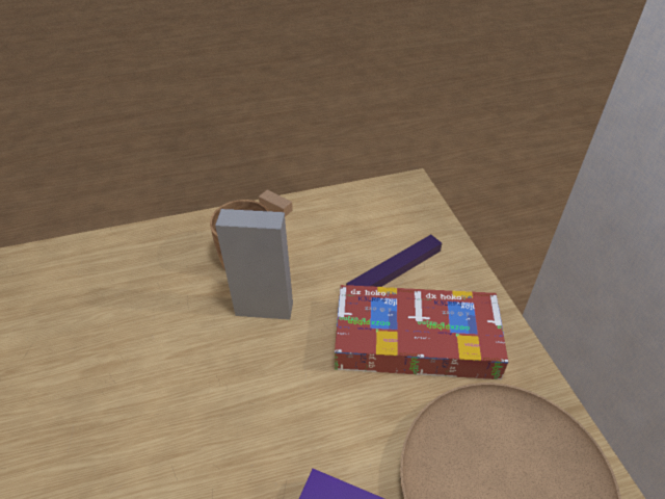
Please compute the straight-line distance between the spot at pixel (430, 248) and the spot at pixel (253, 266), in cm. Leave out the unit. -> 27.6
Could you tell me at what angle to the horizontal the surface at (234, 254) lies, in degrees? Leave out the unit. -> 90
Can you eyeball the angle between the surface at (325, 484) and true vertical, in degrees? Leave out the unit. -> 90
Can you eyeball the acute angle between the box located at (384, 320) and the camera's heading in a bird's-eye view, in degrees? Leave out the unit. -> 85
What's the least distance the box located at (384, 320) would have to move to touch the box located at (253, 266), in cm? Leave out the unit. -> 6.5
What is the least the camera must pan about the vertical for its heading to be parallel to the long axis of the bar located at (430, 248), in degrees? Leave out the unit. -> 54
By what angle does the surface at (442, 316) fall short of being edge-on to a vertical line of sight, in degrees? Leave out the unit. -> 90
